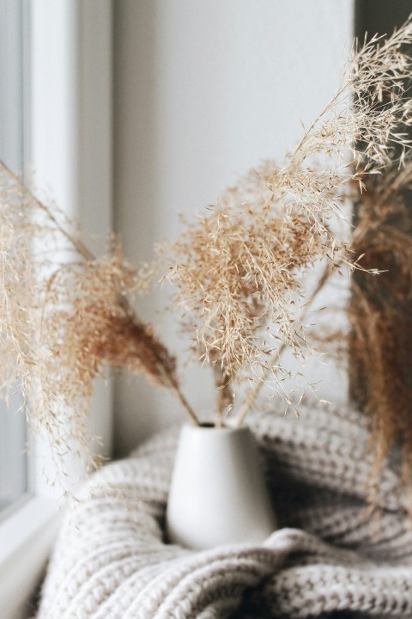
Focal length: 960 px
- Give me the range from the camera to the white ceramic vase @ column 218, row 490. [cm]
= 98.1
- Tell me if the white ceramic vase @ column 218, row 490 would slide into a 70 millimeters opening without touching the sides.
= No.
